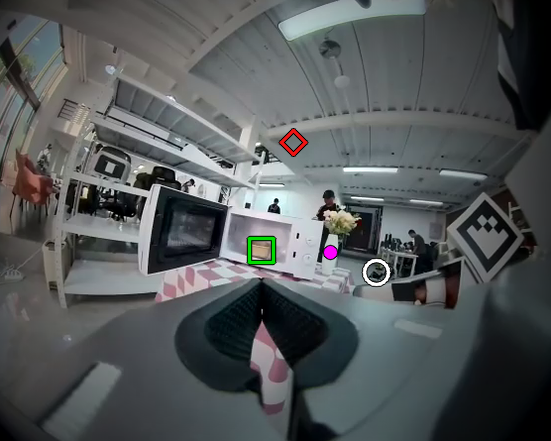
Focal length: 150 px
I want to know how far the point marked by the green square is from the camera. 0.65 meters
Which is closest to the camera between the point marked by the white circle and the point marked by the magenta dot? the point marked by the magenta dot
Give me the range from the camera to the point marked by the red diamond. 3.16 meters
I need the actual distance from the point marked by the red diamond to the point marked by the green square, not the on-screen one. 3.20 meters
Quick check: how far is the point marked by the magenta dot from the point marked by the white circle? 3.86 meters
